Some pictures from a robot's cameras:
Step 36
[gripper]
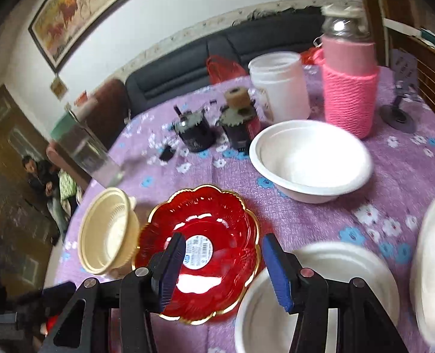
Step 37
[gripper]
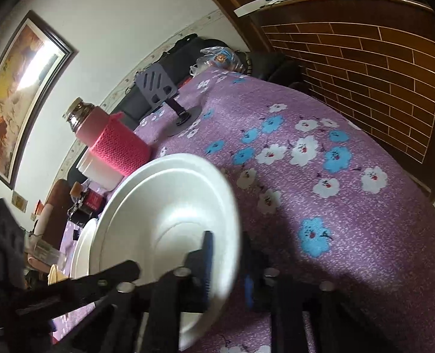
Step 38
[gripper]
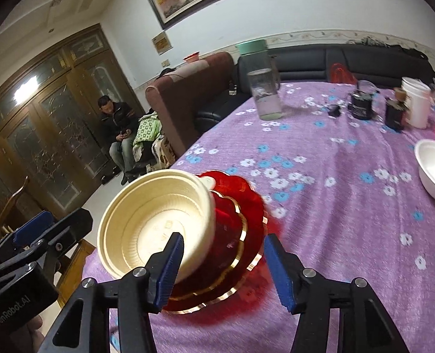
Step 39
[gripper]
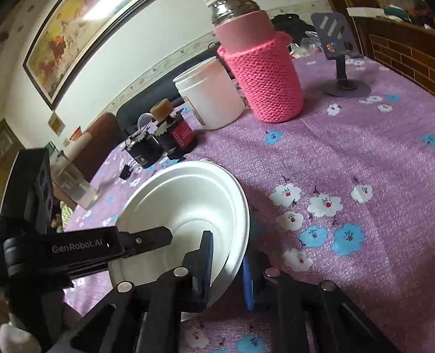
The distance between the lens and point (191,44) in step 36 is 1126 mm.
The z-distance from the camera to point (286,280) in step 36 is 67 mm.
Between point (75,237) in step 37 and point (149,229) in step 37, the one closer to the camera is point (149,229) in step 37.
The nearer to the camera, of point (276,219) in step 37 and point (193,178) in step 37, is point (276,219) in step 37.
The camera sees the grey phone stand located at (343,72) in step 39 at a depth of 206 mm.
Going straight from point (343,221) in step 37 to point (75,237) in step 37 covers 606 mm.
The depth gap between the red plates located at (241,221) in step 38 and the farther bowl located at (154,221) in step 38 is 34 mm.
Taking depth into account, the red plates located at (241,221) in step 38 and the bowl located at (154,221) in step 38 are 118 mm apart.
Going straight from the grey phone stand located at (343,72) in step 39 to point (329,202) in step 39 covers 234 mm.
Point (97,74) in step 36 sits 1432 mm from the camera.
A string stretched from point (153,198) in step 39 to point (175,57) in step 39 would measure 1559 mm.
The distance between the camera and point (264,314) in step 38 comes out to 142 mm.
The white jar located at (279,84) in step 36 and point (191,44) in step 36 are 1297 mm apart.
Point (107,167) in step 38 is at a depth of 2712 mm.
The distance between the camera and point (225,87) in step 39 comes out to 262 mm.
